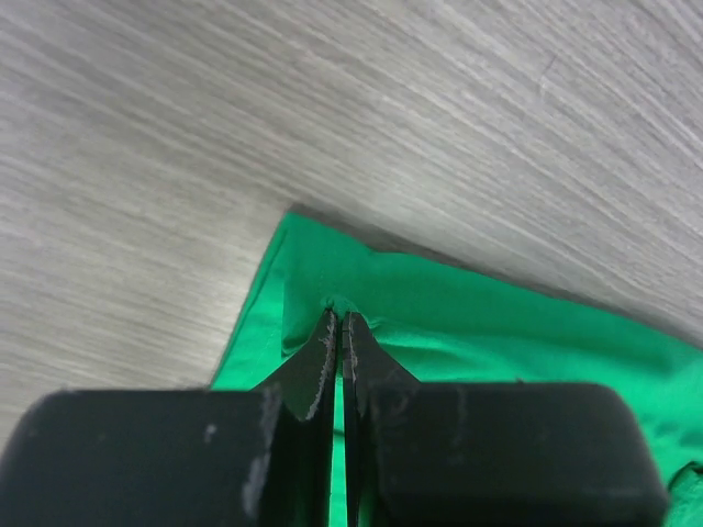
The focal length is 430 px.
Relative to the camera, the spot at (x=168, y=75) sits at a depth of 148 mm.
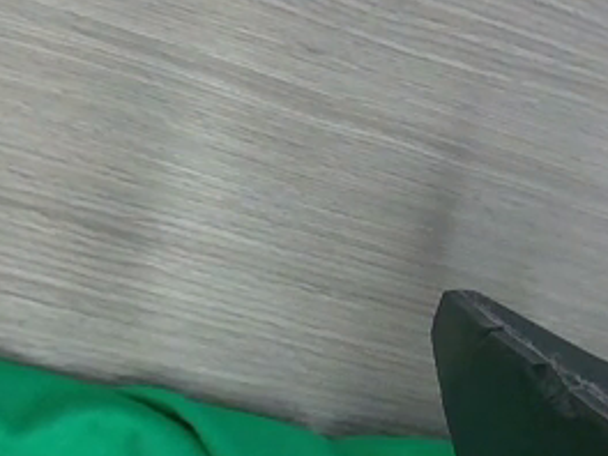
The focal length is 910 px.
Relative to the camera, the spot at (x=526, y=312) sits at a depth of 376 mm.
